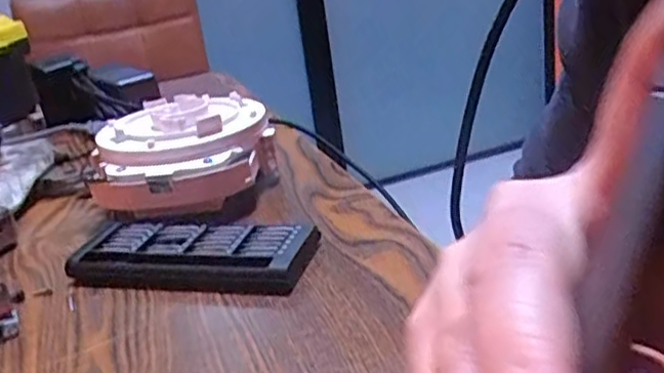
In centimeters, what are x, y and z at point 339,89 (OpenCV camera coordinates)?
(2.5, -32.0, 228.5)

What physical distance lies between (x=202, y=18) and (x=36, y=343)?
1148 millimetres

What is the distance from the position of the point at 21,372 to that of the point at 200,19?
3.865 feet

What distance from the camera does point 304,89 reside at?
2030 millimetres

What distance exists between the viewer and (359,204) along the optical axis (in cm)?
51.2

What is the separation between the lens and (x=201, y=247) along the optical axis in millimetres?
456

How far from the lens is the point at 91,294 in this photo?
44.3 cm

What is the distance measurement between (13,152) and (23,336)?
0.27 meters

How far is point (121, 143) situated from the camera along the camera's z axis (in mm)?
538

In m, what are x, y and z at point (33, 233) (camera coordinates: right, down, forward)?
(-0.231, 0.036, 0.534)

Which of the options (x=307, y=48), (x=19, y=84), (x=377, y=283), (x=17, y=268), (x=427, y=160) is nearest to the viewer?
(x=377, y=283)

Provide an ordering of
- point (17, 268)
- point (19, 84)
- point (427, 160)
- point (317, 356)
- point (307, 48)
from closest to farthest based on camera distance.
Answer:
1. point (317, 356)
2. point (17, 268)
3. point (19, 84)
4. point (307, 48)
5. point (427, 160)

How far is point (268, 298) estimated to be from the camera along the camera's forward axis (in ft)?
1.35

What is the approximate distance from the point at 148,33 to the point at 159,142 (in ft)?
2.76

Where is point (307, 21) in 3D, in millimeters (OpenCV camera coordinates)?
(-71, -488, 2040)

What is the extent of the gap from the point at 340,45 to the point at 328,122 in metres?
0.25

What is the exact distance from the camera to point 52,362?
37.9 cm

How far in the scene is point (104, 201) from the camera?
1.691 feet

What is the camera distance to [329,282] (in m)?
0.42

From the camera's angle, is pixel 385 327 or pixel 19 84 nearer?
pixel 385 327

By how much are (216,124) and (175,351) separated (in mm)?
211

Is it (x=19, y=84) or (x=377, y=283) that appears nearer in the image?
(x=377, y=283)

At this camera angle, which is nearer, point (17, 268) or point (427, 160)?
point (17, 268)
